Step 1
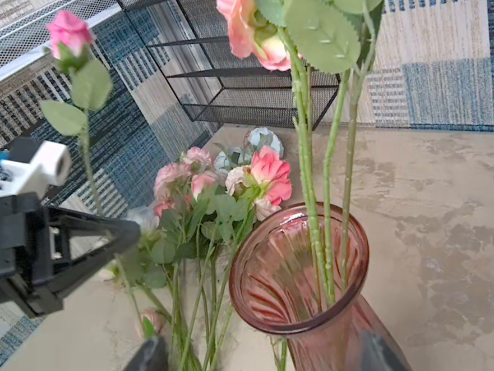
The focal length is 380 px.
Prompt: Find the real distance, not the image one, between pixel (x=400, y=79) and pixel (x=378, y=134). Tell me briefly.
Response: My estimate is 9.8 cm.

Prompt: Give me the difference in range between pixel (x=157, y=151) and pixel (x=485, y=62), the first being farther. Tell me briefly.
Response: Close to 37.6 cm.

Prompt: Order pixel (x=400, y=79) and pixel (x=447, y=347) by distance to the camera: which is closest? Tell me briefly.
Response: Pixel (x=447, y=347).

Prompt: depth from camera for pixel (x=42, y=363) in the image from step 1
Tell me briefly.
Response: Approximately 62.2 cm.

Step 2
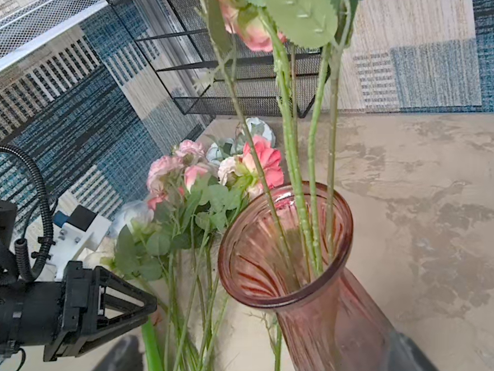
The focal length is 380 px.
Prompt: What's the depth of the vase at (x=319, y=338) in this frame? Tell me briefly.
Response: I'd estimate 27.4 cm.

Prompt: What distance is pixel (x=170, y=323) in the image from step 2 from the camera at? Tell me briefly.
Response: Around 55.2 cm.

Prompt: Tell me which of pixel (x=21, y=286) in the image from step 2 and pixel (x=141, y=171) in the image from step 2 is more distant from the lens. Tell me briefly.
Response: Pixel (x=141, y=171) in the image from step 2 is further.

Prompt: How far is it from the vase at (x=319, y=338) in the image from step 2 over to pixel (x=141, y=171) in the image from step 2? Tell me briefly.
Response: About 69.8 cm.

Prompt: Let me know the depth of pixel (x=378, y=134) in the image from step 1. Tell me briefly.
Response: I'd estimate 66.9 cm.

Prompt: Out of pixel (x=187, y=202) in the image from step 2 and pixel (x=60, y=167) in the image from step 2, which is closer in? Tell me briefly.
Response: Pixel (x=187, y=202) in the image from step 2 is closer.

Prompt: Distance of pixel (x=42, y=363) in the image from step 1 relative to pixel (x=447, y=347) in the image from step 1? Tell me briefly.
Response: The distance is about 57.1 cm.

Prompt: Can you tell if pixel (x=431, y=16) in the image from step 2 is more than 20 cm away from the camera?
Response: Yes

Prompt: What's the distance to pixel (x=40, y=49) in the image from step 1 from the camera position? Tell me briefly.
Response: About 62.0 cm.

